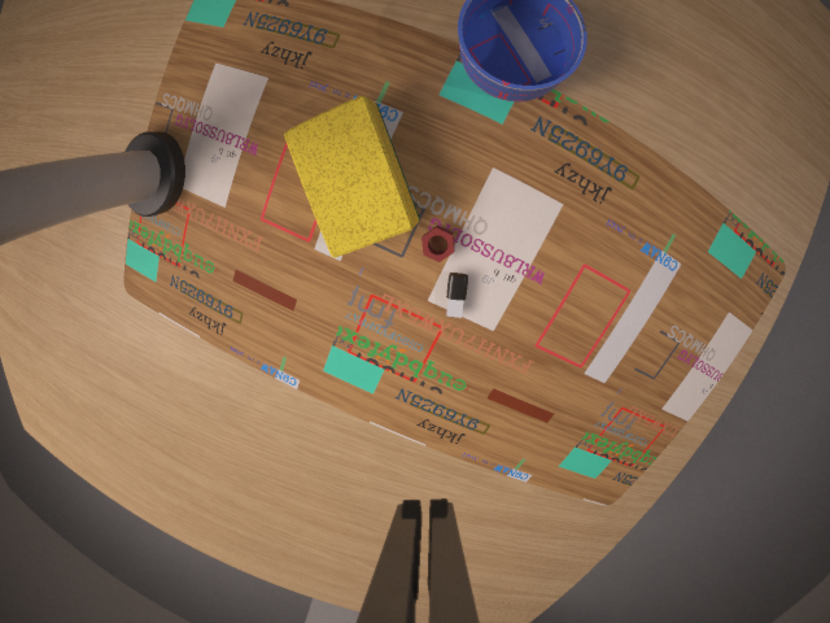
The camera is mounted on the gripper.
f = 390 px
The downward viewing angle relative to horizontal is 67°.
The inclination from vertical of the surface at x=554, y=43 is 90°.
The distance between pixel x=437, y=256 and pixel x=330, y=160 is 11.7 centimeters.
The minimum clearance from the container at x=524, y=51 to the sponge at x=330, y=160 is 7.7 centimeters.
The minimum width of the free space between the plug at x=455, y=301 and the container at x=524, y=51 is 15.3 centimeters.
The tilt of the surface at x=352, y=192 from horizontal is 0°.
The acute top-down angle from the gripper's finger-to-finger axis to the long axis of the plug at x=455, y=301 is 82°.
